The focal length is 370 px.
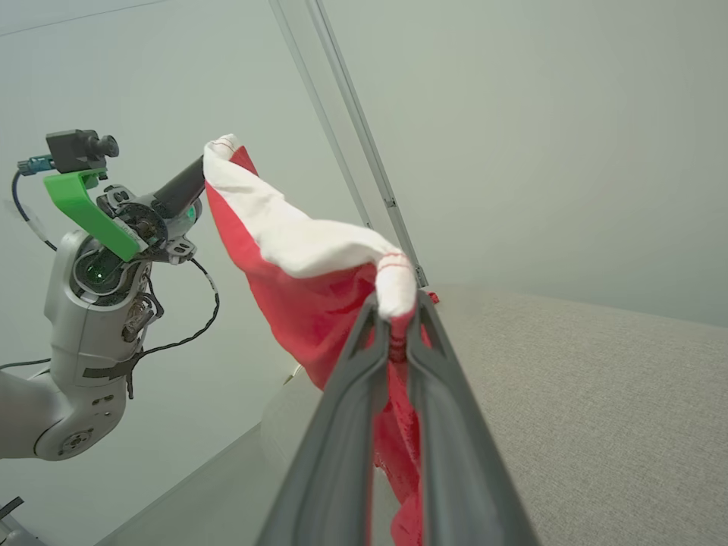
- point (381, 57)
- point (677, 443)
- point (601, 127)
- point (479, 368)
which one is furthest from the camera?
point (381, 57)

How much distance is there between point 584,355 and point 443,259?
725 millimetres

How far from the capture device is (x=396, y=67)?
35.93 inches

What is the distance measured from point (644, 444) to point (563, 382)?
105 mm

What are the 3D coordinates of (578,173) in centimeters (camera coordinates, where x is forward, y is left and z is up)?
(72.5, -43.4, 20.1)

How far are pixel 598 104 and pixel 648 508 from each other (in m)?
0.638

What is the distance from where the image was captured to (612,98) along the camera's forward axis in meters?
0.616

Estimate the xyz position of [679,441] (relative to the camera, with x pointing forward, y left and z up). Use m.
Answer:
(0.299, -0.272, -0.146)

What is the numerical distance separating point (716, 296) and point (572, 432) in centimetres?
54.9

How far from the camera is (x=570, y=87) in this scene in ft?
2.151

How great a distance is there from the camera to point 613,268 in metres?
0.775

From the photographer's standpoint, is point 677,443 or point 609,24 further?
point 609,24

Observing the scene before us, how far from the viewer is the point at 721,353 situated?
350 mm

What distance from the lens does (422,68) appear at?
2.826 ft

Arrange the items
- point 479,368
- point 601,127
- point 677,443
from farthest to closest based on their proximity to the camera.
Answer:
point 601,127
point 479,368
point 677,443

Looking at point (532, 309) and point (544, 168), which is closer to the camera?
point (532, 309)

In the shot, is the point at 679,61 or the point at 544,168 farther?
the point at 544,168

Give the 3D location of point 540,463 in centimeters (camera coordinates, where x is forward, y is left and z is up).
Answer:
(34.6, -16.9, -18.3)

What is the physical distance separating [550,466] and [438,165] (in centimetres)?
78.7

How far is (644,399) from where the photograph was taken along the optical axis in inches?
13.67

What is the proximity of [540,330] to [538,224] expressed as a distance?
43.1 cm

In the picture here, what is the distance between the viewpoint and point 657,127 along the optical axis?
0.588m

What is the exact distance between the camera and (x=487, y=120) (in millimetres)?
808
